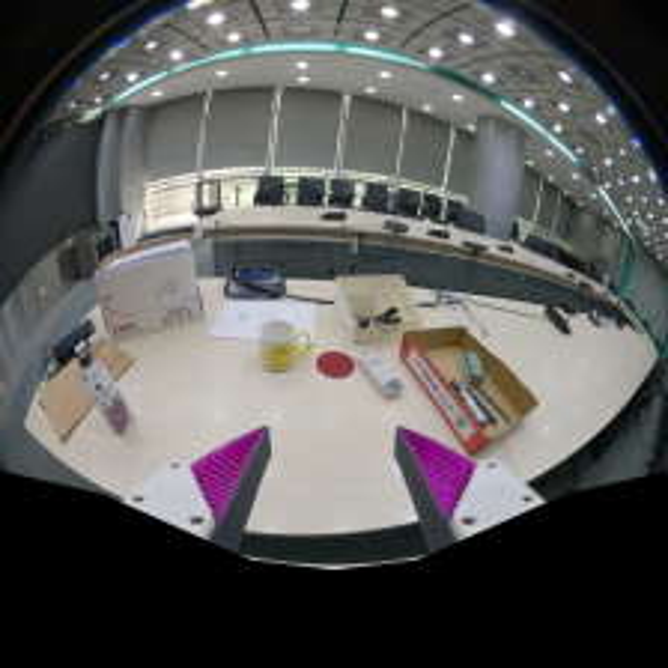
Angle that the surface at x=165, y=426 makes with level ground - 0 deg
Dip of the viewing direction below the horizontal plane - 36 deg
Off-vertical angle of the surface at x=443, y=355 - 87 deg
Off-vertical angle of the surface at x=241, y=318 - 89 deg
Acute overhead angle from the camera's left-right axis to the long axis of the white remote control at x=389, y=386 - 63 deg
